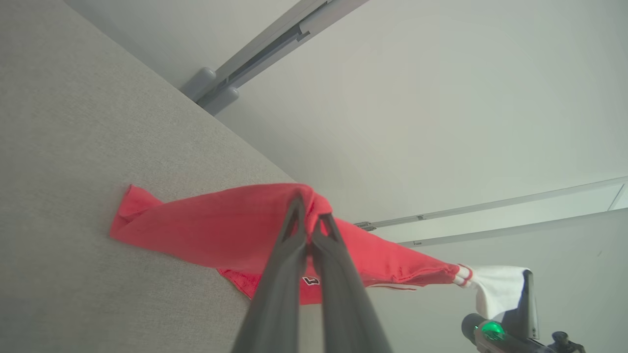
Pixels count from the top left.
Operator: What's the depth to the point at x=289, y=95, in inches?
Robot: The camera is 27.0 inches from the point at x=289, y=95.
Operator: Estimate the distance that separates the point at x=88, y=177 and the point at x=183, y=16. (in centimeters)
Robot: About 46.1 centimeters, straight-line.
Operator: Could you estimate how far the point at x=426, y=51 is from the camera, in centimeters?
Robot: Looks like 52.2 centimeters.
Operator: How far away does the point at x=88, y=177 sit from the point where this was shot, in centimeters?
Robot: 23.9 centimeters, roughly.
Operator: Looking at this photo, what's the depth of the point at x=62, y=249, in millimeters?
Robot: The point at x=62, y=249 sits about 210 millimeters away.
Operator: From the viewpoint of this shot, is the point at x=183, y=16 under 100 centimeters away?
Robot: yes
